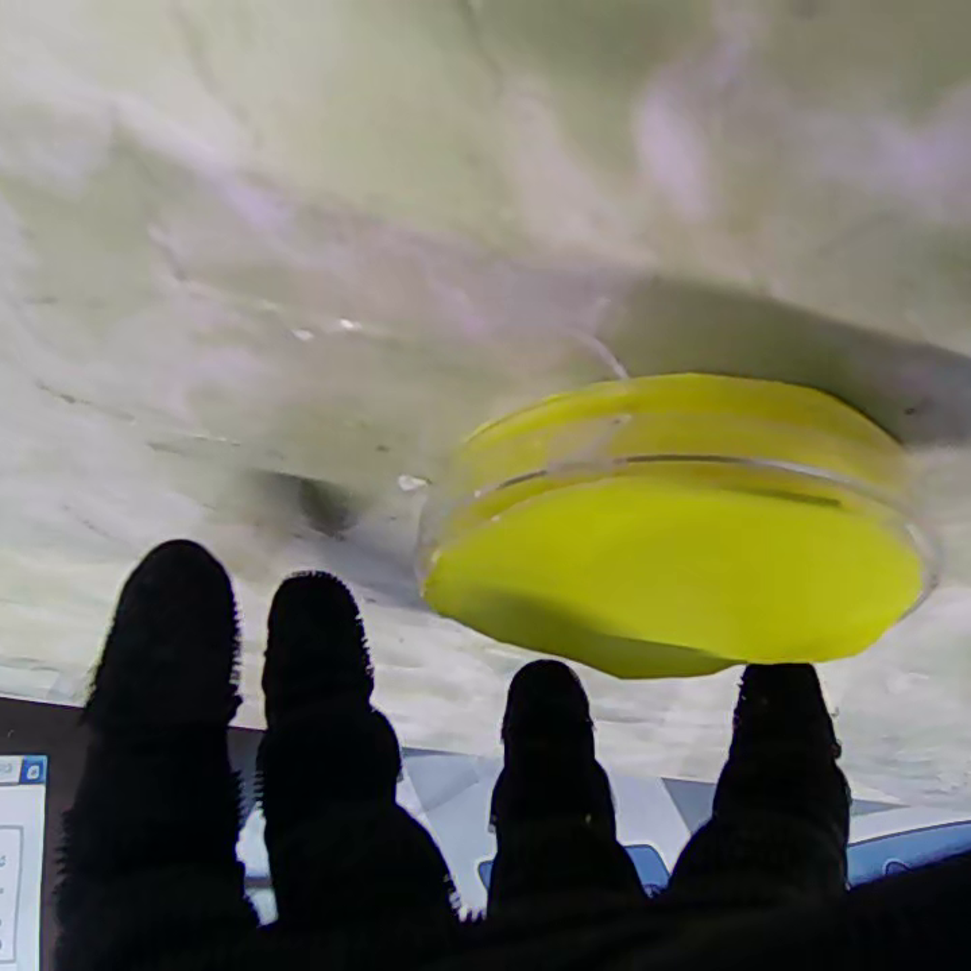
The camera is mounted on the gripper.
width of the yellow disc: 6.6cm.
